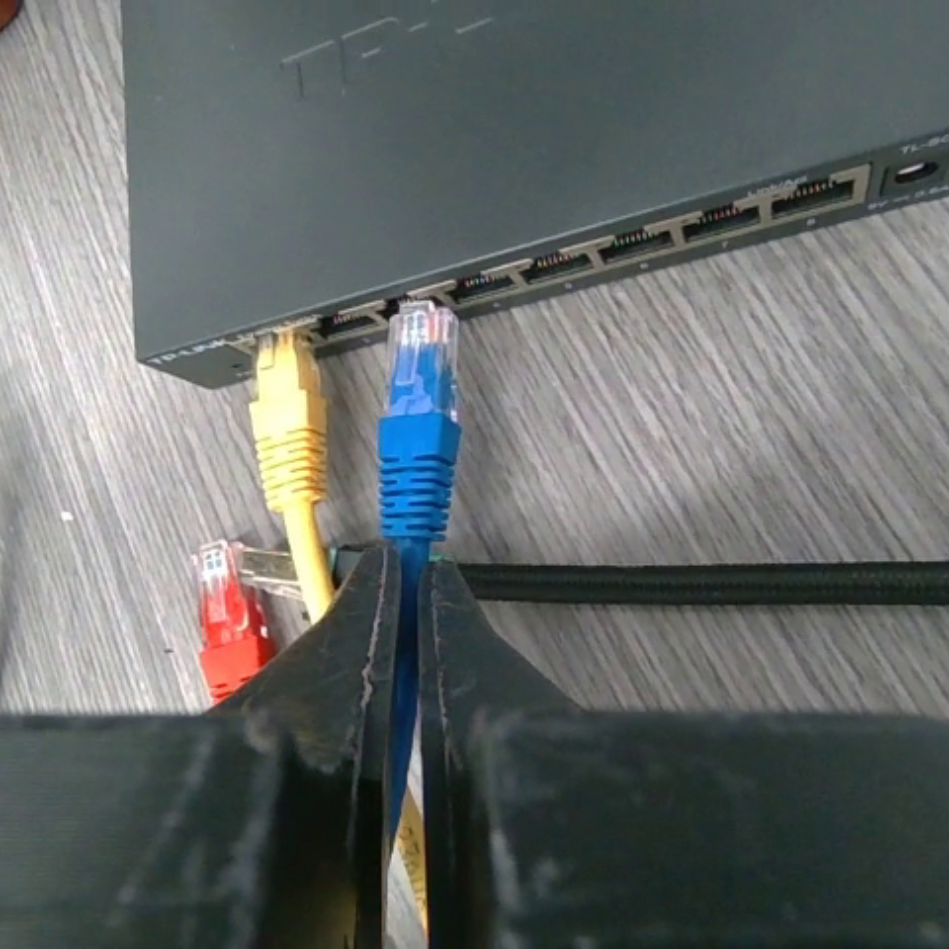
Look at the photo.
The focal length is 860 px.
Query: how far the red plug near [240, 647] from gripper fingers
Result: About 4.7 cm from the red plug near [240, 647].
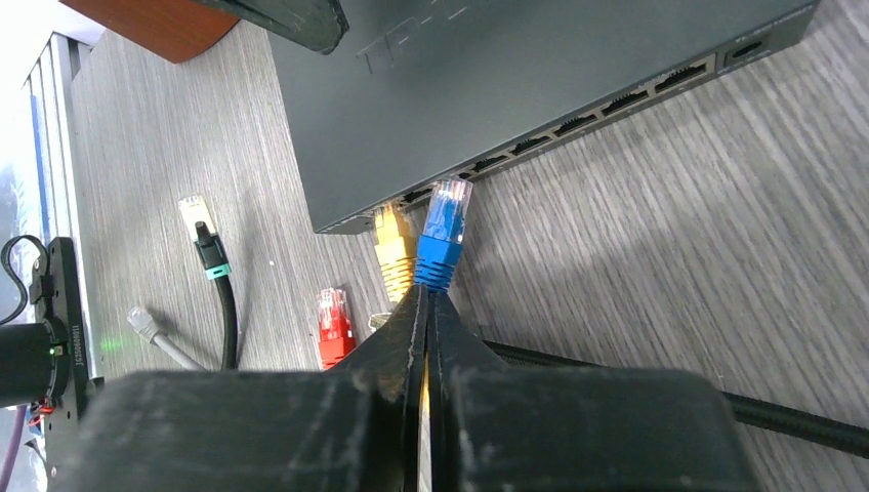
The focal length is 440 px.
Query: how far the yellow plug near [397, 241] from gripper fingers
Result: About 2.4 cm from the yellow plug near [397, 241].
